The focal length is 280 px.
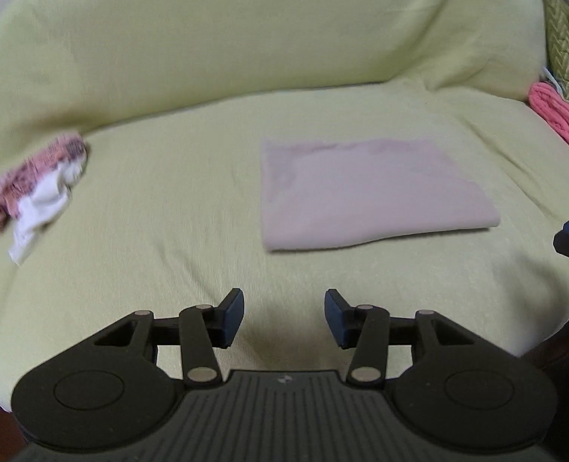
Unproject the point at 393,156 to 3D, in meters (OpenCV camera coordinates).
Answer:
(0.157, -0.108, 0.373)

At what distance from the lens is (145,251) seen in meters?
0.289

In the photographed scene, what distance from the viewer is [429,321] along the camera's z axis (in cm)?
8.3

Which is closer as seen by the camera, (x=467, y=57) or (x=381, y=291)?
(x=381, y=291)

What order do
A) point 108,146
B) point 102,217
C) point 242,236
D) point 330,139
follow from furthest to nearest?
point 108,146 → point 330,139 → point 102,217 → point 242,236

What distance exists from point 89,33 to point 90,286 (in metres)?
0.500

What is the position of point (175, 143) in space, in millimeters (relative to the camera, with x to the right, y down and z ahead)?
(-188, -150, 441)

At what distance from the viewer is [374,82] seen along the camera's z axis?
1.947 feet

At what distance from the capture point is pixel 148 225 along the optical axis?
1.033ft

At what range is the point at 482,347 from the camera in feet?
0.201

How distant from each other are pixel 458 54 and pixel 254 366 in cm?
76.6

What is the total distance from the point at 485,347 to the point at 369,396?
0.041 m

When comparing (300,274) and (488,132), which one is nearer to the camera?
(300,274)

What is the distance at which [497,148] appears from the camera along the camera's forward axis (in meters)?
0.415

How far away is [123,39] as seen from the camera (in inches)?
15.29

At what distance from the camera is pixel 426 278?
0.244 m

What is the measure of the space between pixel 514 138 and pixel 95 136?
3.144 feet

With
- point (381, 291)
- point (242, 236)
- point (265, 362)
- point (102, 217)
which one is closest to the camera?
point (265, 362)

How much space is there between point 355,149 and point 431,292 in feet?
0.761

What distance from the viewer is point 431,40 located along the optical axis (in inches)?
19.16

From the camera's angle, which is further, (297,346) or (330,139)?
(330,139)

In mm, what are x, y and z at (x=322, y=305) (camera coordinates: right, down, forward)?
(33, 66, 239)

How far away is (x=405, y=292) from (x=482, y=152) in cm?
36.7
